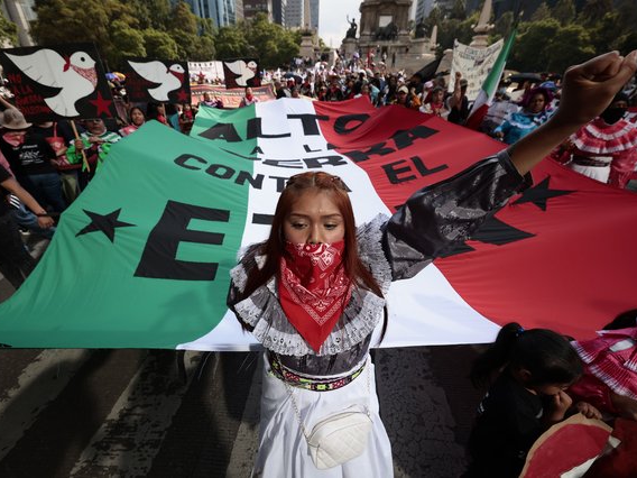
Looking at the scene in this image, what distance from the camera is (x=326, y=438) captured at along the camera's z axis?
1.17 m

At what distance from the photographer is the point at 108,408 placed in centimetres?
250

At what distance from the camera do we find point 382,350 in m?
3.13

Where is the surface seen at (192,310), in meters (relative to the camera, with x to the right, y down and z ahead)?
(-0.84, 0.48, 2.13)

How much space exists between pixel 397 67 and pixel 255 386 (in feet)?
160

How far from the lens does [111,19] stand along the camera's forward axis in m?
32.1

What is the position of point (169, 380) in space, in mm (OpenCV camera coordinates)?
(-1291, 1229, 2760)

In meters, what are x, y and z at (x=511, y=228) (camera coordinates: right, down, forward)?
(1.58, -0.09, 2.70)

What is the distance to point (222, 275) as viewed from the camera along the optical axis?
7.95ft

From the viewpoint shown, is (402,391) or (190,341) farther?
(402,391)

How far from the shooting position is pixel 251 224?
9.84 feet

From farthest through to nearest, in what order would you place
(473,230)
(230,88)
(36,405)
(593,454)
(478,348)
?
(230,88) → (478,348) → (36,405) → (593,454) → (473,230)

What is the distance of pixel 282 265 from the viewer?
1.26 metres

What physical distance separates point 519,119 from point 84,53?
6206 millimetres

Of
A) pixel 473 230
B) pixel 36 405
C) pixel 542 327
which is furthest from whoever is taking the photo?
pixel 36 405

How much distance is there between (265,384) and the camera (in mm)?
1414

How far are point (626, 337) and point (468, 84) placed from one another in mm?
7213

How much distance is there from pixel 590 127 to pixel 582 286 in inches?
117

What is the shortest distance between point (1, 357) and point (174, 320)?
233 centimetres

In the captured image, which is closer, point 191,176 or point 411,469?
point 411,469

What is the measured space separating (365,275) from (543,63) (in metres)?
54.6

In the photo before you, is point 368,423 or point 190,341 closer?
point 368,423

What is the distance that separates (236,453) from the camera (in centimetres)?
221
